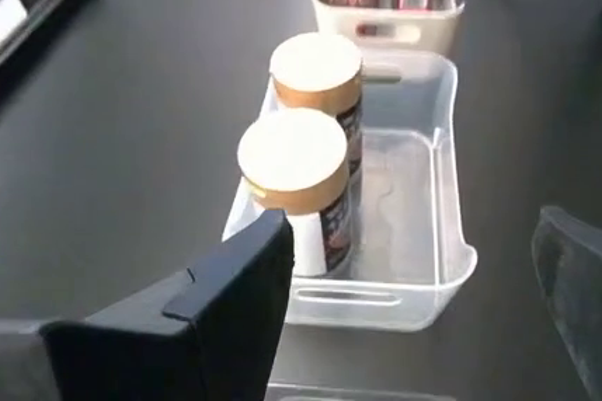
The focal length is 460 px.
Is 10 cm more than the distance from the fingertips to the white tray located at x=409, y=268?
no
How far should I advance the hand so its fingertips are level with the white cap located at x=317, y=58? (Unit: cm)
roughly 20.8 cm
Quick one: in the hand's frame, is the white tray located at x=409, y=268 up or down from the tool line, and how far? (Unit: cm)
down by 13.6 cm
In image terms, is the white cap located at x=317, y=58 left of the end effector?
yes
